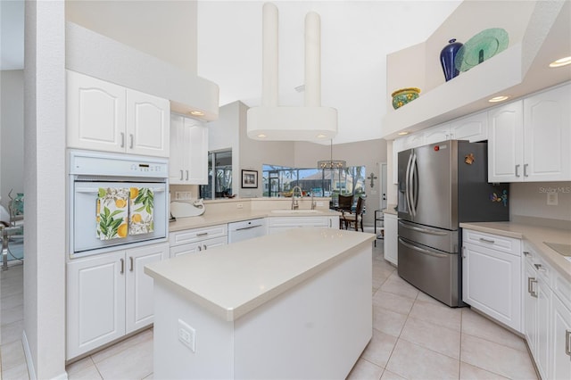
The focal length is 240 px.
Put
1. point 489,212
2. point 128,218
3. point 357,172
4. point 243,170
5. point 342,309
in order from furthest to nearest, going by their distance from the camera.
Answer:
1. point 357,172
2. point 243,170
3. point 489,212
4. point 128,218
5. point 342,309

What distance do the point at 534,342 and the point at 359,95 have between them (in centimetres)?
509

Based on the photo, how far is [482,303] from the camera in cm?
229

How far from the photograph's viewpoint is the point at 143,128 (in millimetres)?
2076

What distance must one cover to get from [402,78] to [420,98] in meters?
1.12

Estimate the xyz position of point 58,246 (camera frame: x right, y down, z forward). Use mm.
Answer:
(-1441, 359, 1541)

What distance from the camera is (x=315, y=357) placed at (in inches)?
47.7

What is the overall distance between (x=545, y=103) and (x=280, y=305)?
2661mm

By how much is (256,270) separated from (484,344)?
2.10 meters

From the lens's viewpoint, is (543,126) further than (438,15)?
No

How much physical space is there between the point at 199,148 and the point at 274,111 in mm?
1068

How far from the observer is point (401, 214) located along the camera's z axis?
10.7 ft

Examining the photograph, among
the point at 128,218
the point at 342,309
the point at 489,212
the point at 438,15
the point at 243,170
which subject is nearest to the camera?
the point at 342,309

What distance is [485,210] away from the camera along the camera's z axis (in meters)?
2.55

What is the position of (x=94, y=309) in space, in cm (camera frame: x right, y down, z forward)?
(-139, 87, 176)

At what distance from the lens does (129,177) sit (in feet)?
6.48

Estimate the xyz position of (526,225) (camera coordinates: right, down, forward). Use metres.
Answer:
(2.36, 0.34, 2.38)

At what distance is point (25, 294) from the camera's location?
5.86ft

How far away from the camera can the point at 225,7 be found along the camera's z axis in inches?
124

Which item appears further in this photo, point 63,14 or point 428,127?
point 428,127

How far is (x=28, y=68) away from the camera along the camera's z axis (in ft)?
5.33

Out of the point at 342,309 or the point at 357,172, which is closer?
the point at 342,309

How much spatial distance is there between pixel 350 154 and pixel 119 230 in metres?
8.06
